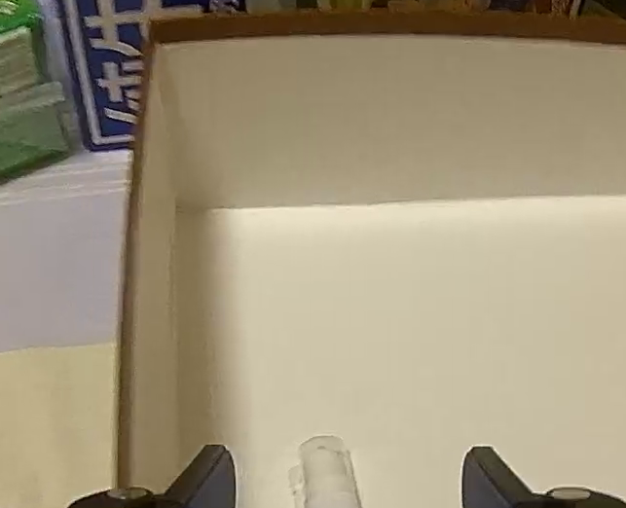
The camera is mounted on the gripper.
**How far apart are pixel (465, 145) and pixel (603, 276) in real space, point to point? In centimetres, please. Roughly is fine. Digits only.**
10

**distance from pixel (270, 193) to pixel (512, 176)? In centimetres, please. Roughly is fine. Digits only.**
12

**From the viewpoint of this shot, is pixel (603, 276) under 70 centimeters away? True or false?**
true

